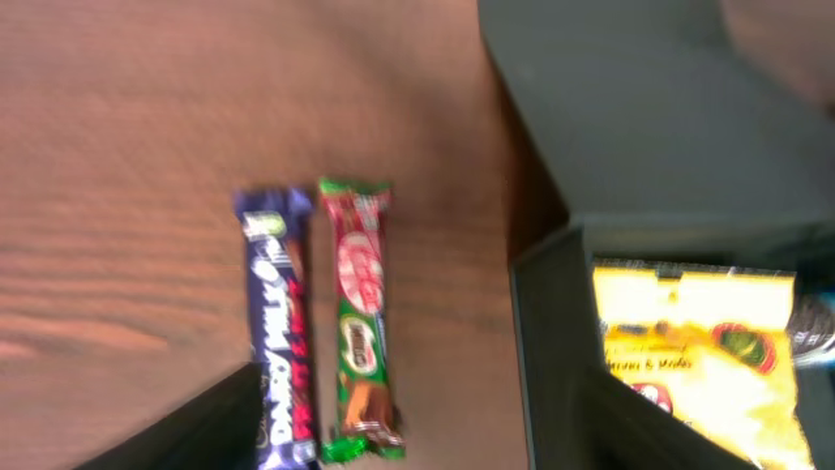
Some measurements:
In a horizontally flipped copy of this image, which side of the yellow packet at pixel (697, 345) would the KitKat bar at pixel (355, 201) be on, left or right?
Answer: Right.
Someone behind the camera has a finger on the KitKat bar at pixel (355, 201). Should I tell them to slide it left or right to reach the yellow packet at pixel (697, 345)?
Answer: Right.
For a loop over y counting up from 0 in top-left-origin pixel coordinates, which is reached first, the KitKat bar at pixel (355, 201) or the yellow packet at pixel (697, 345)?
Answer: The KitKat bar.
